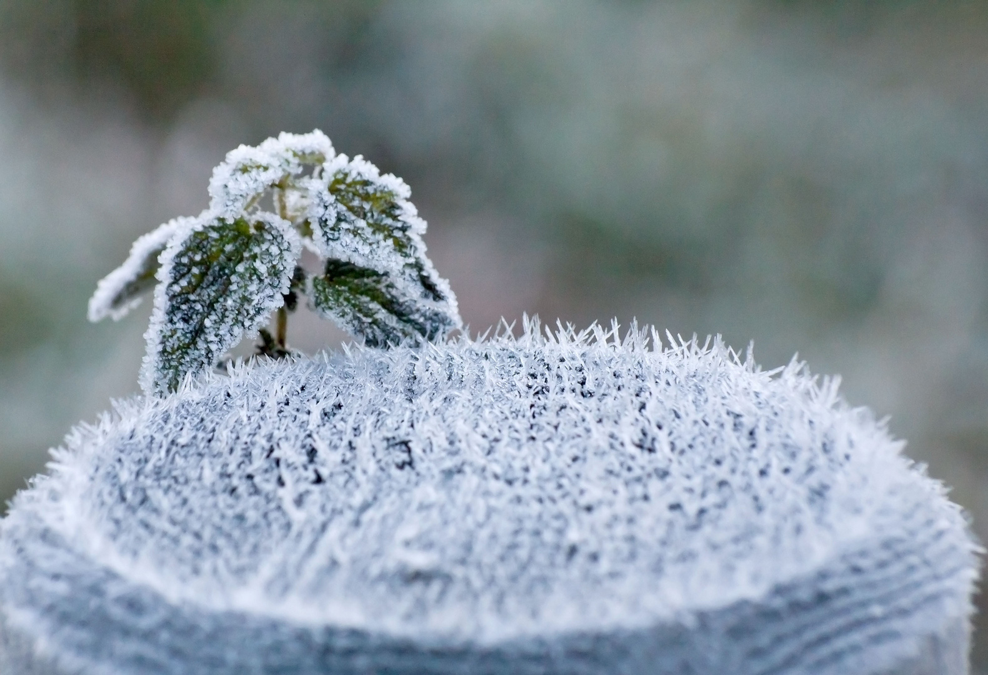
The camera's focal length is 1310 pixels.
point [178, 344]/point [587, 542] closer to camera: point [587, 542]
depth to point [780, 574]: 10.3 centimeters
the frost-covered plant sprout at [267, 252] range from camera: 13.6 centimeters
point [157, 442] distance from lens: 11.9 centimeters
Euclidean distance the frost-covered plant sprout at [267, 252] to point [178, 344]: 1.3 centimeters
